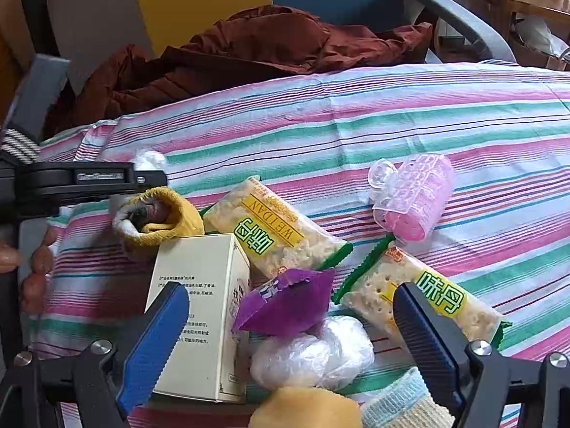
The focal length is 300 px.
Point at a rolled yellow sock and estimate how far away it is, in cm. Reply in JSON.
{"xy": [158, 216], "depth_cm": 19.0}
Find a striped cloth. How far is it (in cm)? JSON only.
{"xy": [445, 113], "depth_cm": 28.8}
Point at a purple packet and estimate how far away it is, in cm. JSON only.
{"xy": [287, 299], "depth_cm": 14.4}
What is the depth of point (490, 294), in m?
0.17
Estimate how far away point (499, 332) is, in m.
0.14
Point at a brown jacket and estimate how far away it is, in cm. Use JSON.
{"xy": [247, 48], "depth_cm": 43.5}
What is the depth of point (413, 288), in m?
0.10
